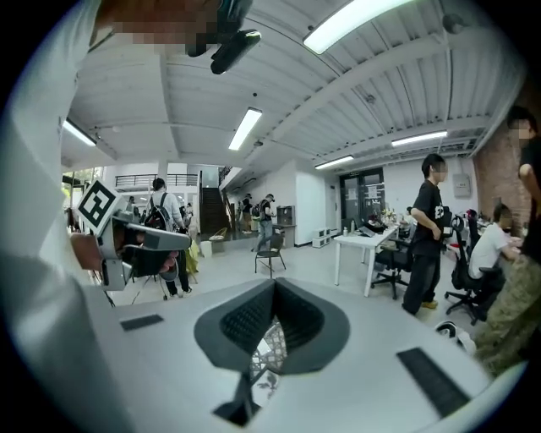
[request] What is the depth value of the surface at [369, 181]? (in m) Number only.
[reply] 4.28
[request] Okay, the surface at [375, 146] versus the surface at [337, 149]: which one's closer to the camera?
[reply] surface at [375, 146]
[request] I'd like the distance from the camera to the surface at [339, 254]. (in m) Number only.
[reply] 1.72
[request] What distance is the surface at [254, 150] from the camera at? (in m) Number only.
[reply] 3.25
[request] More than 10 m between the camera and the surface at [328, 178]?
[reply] No
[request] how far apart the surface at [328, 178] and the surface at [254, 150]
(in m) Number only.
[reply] 3.22
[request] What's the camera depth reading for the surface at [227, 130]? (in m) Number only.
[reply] 2.22
